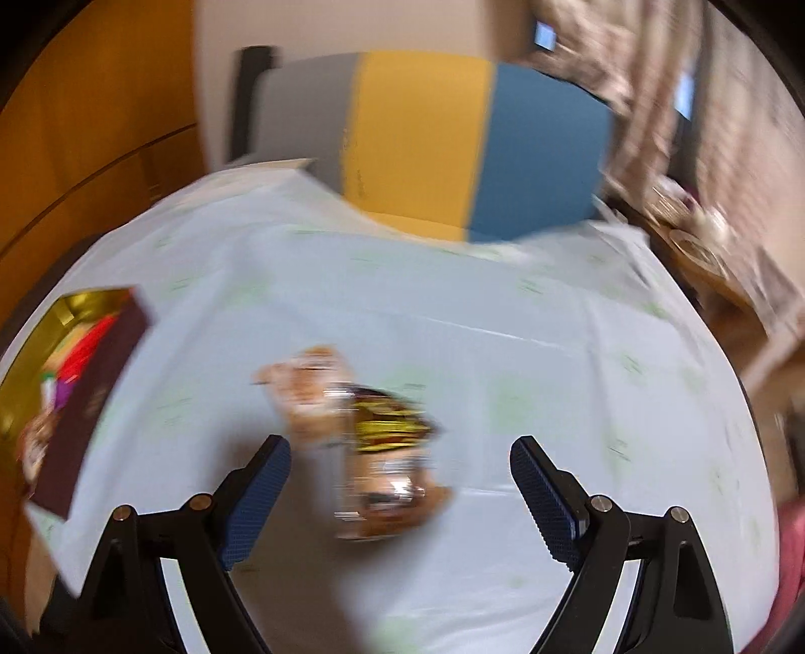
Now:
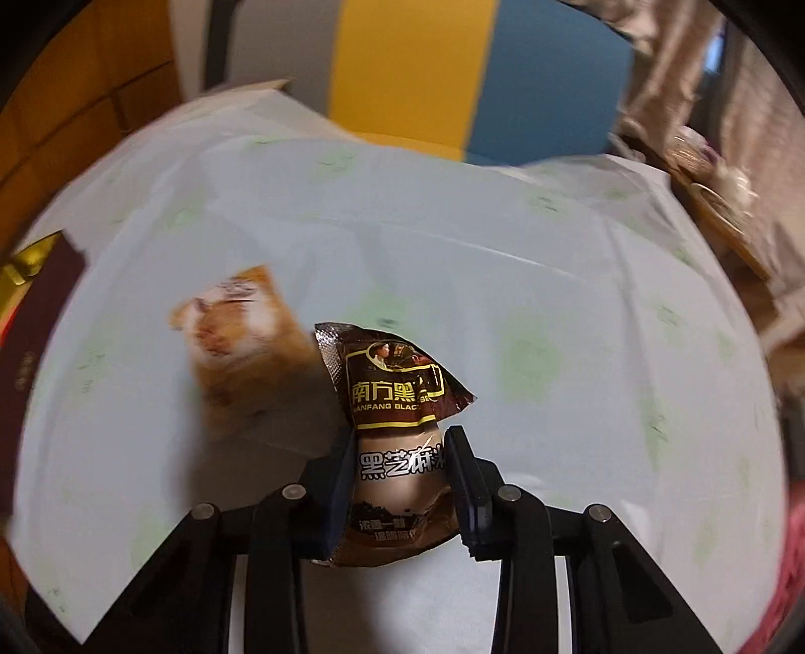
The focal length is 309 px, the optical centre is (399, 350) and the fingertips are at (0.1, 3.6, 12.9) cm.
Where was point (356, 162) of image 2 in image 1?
[381, 258]
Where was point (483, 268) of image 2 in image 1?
[480, 344]
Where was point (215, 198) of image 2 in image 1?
[270, 283]
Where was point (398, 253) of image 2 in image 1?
[417, 336]
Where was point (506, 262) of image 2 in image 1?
[498, 339]
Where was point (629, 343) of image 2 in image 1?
[594, 389]
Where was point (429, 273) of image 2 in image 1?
[441, 350]
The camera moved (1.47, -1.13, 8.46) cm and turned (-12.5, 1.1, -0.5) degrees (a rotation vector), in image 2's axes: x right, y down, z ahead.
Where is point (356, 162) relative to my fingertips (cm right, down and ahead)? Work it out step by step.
In image 1: (381, 258)
Lens distortion: too large to triangulate
Depth by eye: about 26.5 cm
Right of the camera: about -4.2 cm
Down from the camera: about -18.8 cm
From the fingertips = (right, down, depth) - fingertips = (-4.2, -18.8, 26.5) - (0.1, 3.6, 12.9) = (-4.3, -22.4, 13.6) cm
Would the fingertips close on that exact spot? no
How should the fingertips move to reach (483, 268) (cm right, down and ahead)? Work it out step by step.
In image 1: (480, 344)
Lens distortion: small
Without the rotation = (480, 344) rotated by (12.5, -1.1, 0.5) degrees = (476, 276)
Parallax in y = 276 - 268 = 8 px, too small to triangulate
Depth by eye: about 21.3 cm
Right of the camera: about 6.2 cm
Down from the camera: about -6.0 cm
From the fingertips = (right, down, depth) - fingertips = (6.2, -6.0, 21.3) - (0.1, 3.6, 12.9) = (6.1, -9.6, 8.4) cm
Would the fingertips close on that exact spot? no
